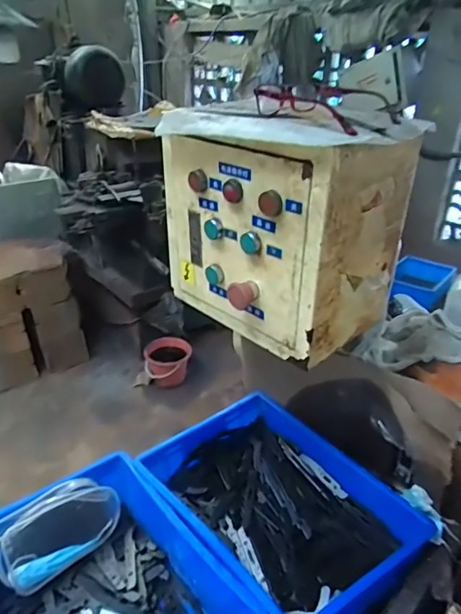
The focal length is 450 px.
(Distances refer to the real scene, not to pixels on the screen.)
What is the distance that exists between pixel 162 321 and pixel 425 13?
2.00 meters

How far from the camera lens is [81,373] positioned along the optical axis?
2.22 meters

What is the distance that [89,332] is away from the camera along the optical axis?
227.5cm

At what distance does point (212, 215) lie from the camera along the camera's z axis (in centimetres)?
62.8

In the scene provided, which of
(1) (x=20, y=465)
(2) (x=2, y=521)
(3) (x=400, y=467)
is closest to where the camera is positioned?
(2) (x=2, y=521)

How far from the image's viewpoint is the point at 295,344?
601 mm

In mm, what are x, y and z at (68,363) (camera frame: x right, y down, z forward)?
(-793, 277, 2206)

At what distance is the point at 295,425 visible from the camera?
2.931ft

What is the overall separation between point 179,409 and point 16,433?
2.348 ft

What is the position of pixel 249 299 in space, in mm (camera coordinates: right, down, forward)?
(25, -10, 593)

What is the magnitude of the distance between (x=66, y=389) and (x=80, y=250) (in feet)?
2.37

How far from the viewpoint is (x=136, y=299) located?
2148mm

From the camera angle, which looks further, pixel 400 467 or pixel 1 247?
pixel 1 247

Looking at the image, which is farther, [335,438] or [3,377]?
[3,377]

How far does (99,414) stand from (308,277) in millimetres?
1823

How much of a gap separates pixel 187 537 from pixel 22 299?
64.22 inches

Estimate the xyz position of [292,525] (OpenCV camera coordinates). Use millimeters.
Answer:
(107, 377, 779)

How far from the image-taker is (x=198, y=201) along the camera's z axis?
63.7 centimetres

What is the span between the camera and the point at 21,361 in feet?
6.87

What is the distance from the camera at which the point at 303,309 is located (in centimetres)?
56.6

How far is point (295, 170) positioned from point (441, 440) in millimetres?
433

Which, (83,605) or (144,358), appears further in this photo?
(144,358)

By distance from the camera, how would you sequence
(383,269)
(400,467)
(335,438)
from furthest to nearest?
(335,438) > (400,467) > (383,269)
